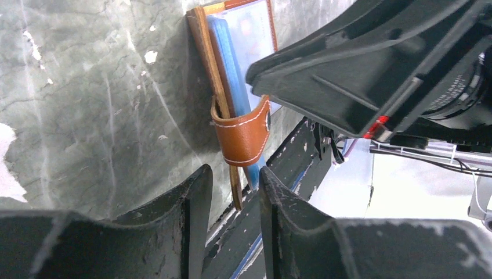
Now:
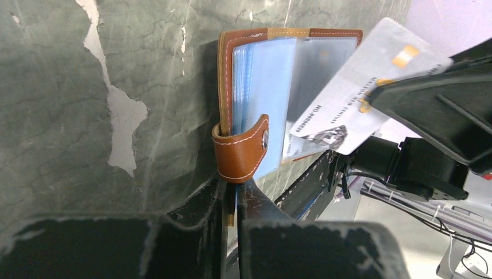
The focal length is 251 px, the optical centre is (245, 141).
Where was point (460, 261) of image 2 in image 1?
[490, 197]
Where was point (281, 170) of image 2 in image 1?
hidden
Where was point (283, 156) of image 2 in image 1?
hidden
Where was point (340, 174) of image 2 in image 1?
[328, 140]
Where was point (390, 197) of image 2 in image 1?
[402, 148]
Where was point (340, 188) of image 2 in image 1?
[333, 154]
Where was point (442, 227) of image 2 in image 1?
[463, 167]
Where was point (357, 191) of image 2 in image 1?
[365, 150]
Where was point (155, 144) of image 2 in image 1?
[41, 162]
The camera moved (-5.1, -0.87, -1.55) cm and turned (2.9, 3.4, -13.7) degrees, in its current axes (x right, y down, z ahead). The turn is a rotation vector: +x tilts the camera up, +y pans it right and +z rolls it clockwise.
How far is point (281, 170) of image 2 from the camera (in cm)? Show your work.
In image 1: hidden, so can't triangulate
Depth by eye ≈ 23.4 cm
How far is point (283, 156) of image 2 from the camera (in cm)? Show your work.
In image 1: hidden, so can't triangulate
Depth by eye ≈ 18.9 cm
